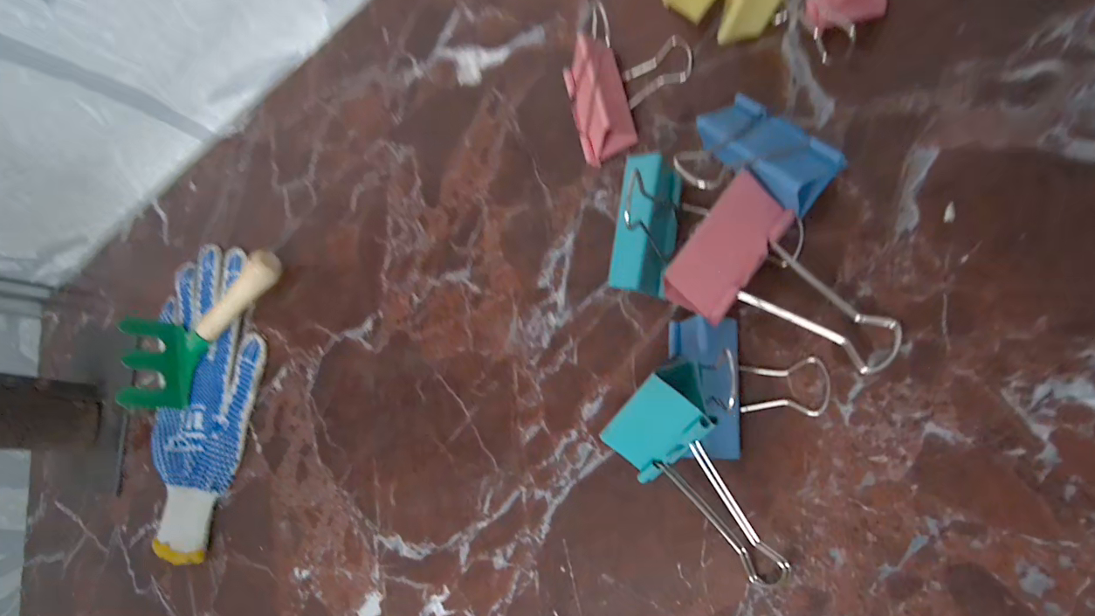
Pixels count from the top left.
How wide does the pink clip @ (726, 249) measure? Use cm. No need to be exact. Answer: approximately 3 cm
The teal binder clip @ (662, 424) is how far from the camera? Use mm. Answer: approximately 217 mm
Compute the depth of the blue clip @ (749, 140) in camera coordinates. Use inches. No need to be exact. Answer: approximately 9 in
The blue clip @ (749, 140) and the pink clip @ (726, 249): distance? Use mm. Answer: approximately 41 mm
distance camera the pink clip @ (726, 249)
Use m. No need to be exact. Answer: approximately 0.22 m
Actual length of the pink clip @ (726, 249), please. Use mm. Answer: approximately 52 mm
